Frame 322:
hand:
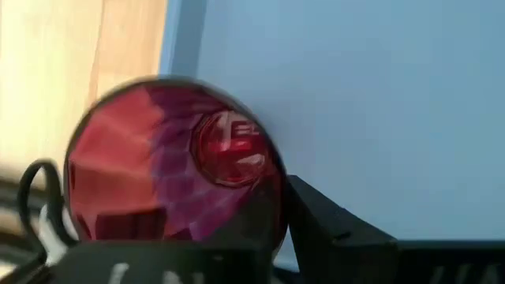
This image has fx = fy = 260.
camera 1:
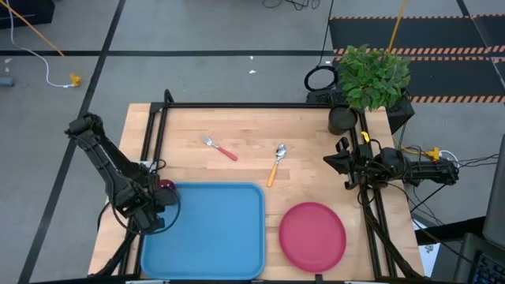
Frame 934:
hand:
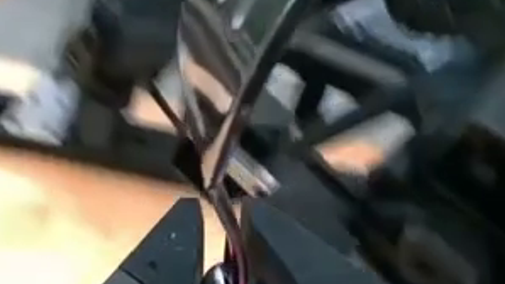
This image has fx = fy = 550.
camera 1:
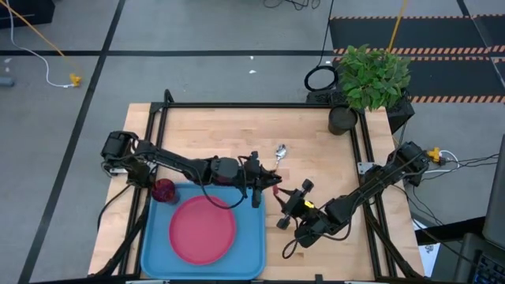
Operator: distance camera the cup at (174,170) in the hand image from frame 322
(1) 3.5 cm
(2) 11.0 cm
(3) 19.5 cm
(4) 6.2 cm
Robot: (2) 11.0 cm
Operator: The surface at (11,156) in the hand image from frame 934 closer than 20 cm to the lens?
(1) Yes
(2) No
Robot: (2) No
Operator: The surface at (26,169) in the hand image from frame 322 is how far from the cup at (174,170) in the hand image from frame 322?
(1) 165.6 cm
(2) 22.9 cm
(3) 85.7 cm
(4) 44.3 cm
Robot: (2) 22.9 cm
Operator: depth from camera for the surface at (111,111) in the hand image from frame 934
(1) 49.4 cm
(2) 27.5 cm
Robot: (1) 49.4 cm
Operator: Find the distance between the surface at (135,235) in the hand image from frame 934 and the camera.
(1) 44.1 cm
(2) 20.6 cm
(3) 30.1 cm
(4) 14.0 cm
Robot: (1) 44.1 cm
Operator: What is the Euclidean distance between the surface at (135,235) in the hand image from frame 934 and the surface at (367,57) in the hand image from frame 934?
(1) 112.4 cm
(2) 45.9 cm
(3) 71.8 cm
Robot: (2) 45.9 cm
